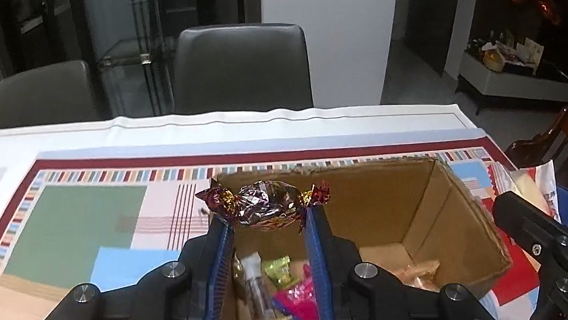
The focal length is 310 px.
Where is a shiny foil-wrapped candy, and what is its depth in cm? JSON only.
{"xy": [268, 206], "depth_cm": 11.0}
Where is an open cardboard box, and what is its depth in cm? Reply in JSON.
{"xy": [446, 221], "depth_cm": 26.7}
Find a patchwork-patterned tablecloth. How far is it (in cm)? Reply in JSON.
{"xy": [85, 221], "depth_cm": 39.3}
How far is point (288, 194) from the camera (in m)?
0.115
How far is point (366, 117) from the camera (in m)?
0.619
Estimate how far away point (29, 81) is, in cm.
62.7
